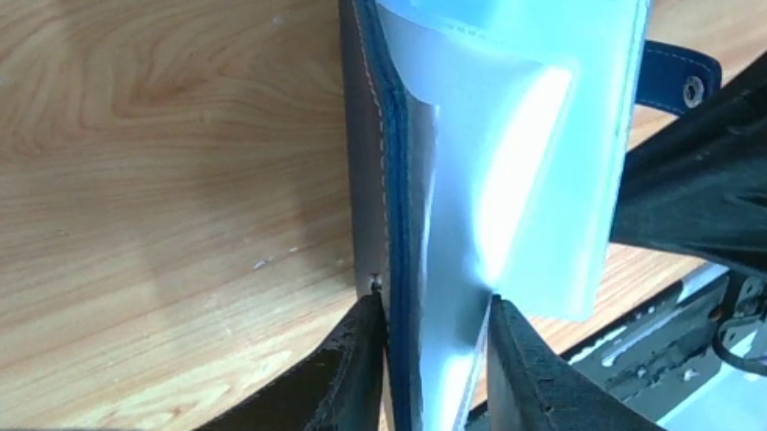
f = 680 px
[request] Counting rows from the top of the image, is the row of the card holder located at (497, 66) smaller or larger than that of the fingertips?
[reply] smaller
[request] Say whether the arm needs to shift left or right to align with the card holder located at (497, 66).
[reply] right
